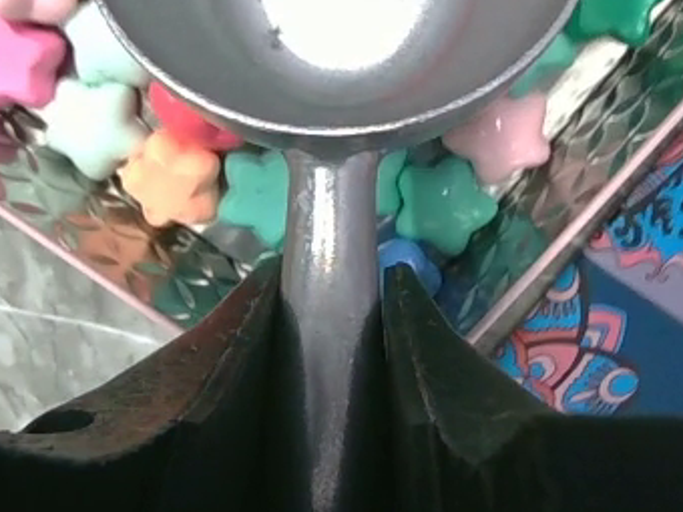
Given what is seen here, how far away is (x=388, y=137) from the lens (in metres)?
0.119

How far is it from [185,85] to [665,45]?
0.326ft

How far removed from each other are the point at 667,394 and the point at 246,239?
0.117 m

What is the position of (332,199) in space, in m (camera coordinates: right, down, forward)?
(-0.001, -0.009, 0.121)

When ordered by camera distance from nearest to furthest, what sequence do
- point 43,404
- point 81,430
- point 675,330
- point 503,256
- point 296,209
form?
1. point 81,430
2. point 296,209
3. point 503,256
4. point 675,330
5. point 43,404

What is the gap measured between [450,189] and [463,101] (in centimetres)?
6.1

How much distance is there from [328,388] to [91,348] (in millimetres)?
120

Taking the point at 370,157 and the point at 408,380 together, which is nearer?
the point at 408,380

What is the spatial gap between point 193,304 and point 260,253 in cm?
2.5

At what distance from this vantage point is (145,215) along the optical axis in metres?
0.186

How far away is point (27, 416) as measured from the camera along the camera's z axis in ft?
0.741

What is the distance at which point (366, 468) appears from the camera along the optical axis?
0.375 ft

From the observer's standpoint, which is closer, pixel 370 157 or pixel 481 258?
pixel 370 157

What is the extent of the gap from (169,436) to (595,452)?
46 millimetres

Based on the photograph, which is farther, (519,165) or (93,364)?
(93,364)

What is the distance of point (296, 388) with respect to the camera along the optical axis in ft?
0.386

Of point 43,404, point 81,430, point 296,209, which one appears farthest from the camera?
point 43,404

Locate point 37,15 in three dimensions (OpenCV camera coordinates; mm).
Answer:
(-66, -53, 170)

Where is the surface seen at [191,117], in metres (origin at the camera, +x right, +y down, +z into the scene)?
(-0.032, -0.030, 0.171)

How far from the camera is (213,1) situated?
5.67 inches

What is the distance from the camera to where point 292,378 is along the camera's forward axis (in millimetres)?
119

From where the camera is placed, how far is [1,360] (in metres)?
0.220

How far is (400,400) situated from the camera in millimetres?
87
